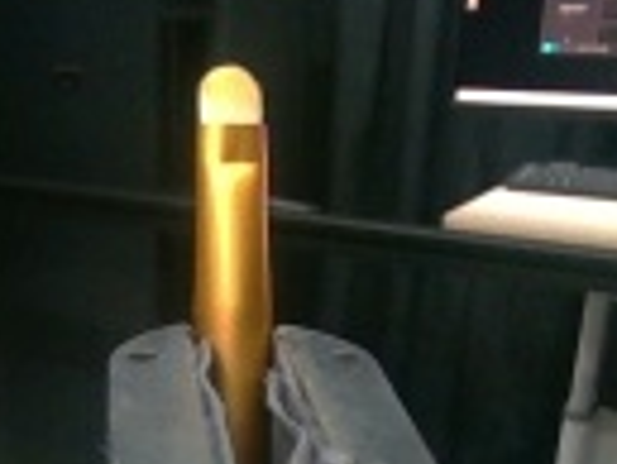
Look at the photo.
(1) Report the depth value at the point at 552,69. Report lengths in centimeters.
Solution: roughly 159.3 centimeters
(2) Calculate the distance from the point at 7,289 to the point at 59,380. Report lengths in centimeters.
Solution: roughly 17.3 centimeters
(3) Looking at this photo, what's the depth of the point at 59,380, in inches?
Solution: roughly 65.5 inches
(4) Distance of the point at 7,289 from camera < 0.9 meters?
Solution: no
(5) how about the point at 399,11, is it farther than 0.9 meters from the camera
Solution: yes
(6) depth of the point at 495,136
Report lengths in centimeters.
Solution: roughly 199.0 centimeters
